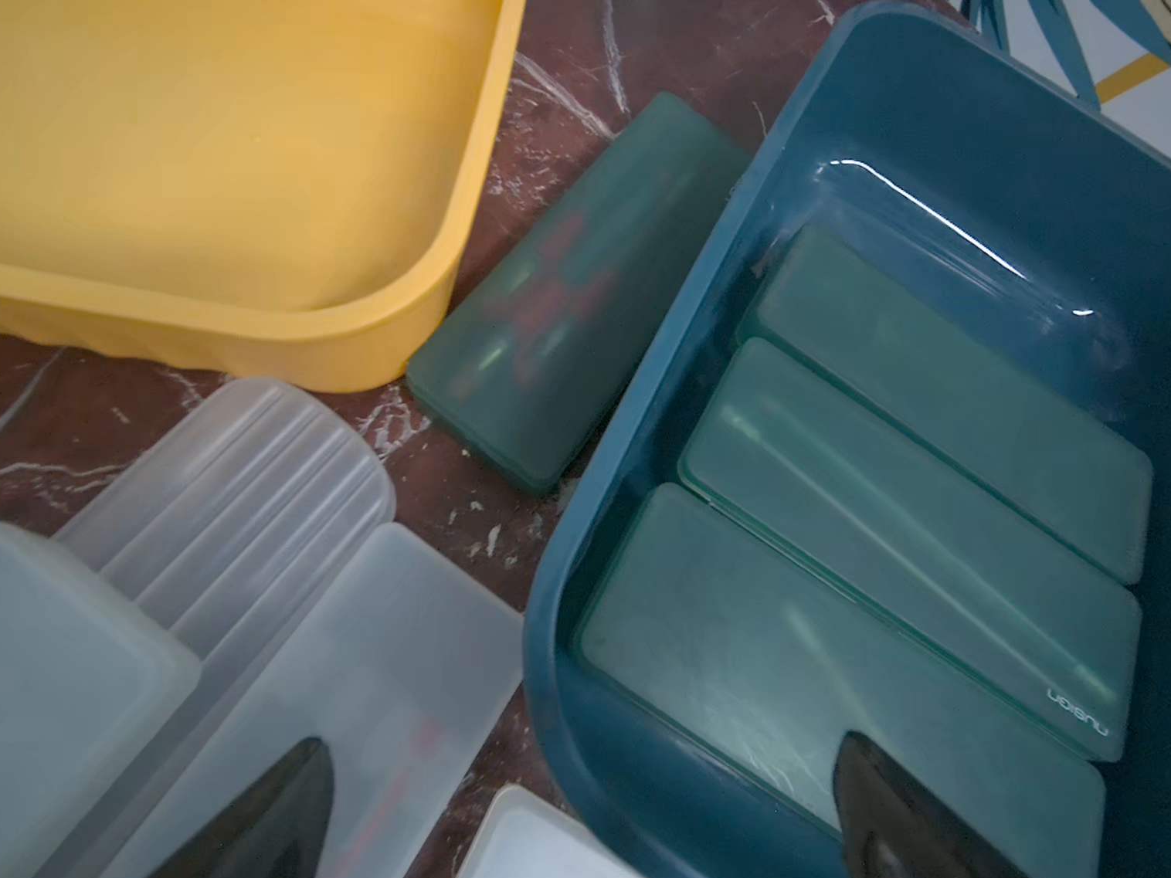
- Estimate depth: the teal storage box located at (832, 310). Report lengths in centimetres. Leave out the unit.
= 23.4
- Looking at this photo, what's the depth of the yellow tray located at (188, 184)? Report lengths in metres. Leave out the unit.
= 0.220
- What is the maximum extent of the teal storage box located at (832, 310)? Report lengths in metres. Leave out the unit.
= 0.200
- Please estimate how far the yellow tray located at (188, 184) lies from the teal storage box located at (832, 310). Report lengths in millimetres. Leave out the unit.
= 285
